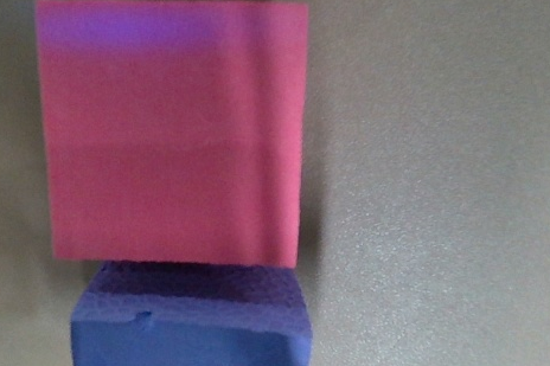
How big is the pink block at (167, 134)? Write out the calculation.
True size: about 5.7 cm
Edges: (164, 260), (172, 1)
Size in pixels = sqrt((172 - 164)^2 + (260 - 1)^2) = 259 px
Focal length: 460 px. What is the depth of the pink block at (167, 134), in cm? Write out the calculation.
Depth = focal length * true size / size in pixels = 460 * 5.7 / 259 = 10.1 cm
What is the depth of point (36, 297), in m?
0.183
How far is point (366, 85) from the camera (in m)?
0.155
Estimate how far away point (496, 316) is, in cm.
16.8
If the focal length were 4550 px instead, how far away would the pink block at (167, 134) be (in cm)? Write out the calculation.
Depth = focal length * true size / size in pixels = 4550 * 5.7 / 259 = 100.1 cm
